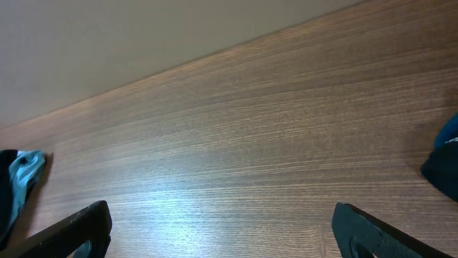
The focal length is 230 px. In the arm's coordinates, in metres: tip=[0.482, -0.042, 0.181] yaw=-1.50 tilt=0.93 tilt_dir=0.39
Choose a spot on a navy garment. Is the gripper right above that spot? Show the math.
Navy garment: at (443, 161)
Going straight down, the gripper lands at: (294, 227)
Error right in the image ≈ 0.137 m
Error up in the image ≈ 0.050 m
Image right, in the arm's axes = (cos(yaw), sin(yaw)) = (cos(-1.50), sin(-1.50)) = (0.071, -0.997)
Image up, in the arm's axes = (-sin(yaw), cos(yaw)) = (0.997, 0.071)
Move = error right × image right + error up × image up = 0.137 × (0.071, -0.997) + 0.050 × (0.997, 0.071) = (0.060, -0.133) m
Goal = tip + move = (0.482, -0.042) + (0.060, -0.133) = (0.542, -0.175) m
Length of the move = √(0.060² + (-0.133)²) = 0.146 m
Lined up (within 0.02 m)? 0.146 ≥ 0.02, so no
